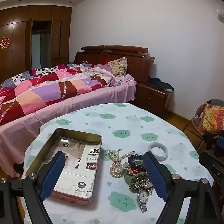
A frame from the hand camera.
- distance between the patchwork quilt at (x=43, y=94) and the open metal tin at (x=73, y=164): 77.7 cm
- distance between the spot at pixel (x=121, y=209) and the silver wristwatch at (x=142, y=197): 5.5 cm
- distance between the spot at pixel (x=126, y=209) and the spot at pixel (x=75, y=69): 162.1 cm
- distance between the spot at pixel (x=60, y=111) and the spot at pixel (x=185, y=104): 185.4 cm
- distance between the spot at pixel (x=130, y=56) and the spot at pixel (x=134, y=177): 197.6 cm
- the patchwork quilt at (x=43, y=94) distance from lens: 81.6 cm
